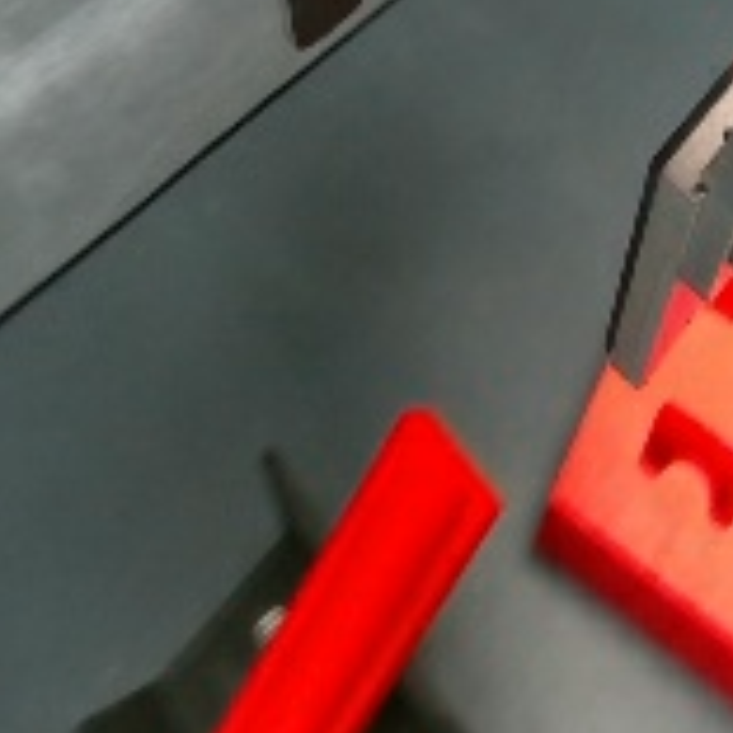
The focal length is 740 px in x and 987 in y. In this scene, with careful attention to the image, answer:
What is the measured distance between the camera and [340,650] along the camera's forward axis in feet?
0.882

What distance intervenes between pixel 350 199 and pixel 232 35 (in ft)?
0.331

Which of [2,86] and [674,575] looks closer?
[674,575]

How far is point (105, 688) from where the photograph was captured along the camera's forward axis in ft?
1.103

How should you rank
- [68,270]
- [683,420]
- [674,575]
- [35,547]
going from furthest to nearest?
[68,270] → [35,547] → [683,420] → [674,575]

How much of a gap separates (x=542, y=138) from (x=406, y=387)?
0.484ft

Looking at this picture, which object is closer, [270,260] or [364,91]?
[270,260]

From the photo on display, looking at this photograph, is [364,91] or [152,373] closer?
[152,373]

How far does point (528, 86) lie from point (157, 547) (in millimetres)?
288

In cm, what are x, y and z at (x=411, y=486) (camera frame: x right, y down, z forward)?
(1.6, 3.1, 25.6)

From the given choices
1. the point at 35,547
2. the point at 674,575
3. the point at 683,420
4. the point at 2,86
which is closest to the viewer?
the point at 674,575

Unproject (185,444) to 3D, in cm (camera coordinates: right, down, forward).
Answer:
(-8.8, 2.8, 37.3)

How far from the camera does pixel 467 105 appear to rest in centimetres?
43.7

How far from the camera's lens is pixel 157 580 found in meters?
0.351

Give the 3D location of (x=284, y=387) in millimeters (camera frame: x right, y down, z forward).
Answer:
(-41, 8, 381)

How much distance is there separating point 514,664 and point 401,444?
0.393 feet

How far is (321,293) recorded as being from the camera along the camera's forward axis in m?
0.398

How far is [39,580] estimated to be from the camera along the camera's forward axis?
1.163 feet

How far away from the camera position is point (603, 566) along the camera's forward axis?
0.310 m

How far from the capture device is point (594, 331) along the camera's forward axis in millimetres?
381

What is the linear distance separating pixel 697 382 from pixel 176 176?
29.4 cm

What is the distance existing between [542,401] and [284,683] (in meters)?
0.167

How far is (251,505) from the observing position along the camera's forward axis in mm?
360
